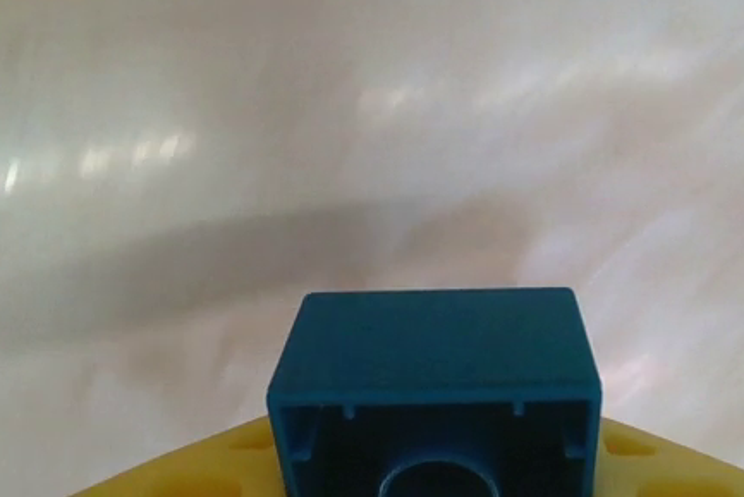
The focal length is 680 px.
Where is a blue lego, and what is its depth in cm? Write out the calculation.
Location: (435, 413)
Edge pixels: (277, 449), (595, 449)
Size in pixels = 595 − 277 = 318 px
Physical size ≈ 3.1 cm
Depth = focal length × physical size / size in pixels = 680 × 3.1 / 318 = 6.6 cm
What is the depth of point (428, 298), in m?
0.08
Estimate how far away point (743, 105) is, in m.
0.13
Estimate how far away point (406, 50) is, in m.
0.12
